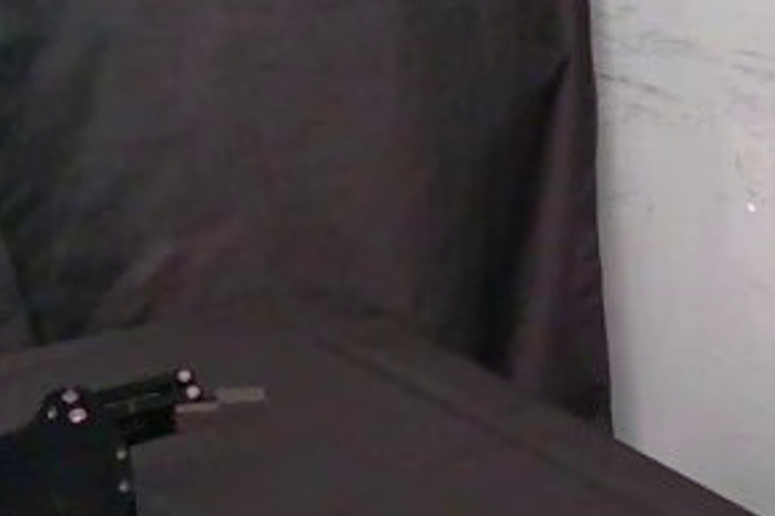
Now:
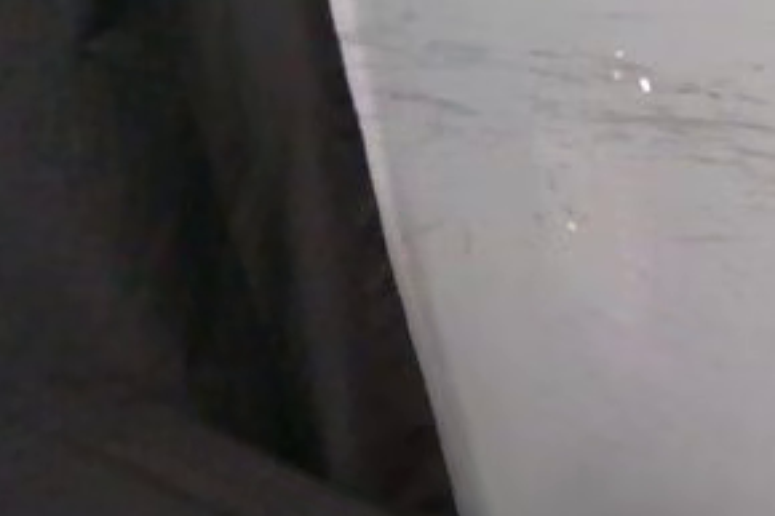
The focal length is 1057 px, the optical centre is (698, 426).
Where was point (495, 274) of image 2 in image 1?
[671, 244]
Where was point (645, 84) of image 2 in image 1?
out of view
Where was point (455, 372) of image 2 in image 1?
[617, 330]
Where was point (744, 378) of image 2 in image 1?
out of view
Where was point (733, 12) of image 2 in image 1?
out of view
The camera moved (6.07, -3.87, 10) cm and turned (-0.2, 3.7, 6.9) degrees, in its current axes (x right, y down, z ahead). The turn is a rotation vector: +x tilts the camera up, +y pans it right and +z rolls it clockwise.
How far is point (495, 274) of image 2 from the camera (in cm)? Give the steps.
Match in image 1: (671, 244)
Lens distortion: small
Without the rotation = (671, 244) rotated by (0.2, -3.7, -6.9) degrees = (581, 248)
Shift in x = 581 - 495 = 86 px
Pixels from centre = 581 - 698 = -117 px
Depth = (focal length * move right - pixels from centre * move ahead) / shift = (1057 * 6.07 - (-117) * 10) / 86 = (6415.99 - (-1170)) / 86 = 7585.99 / 86 = 88.2 cm
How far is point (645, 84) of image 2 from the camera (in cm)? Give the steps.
Match in image 1: out of view, so can't triangulate
Depth by eye ~ 70.5 cm
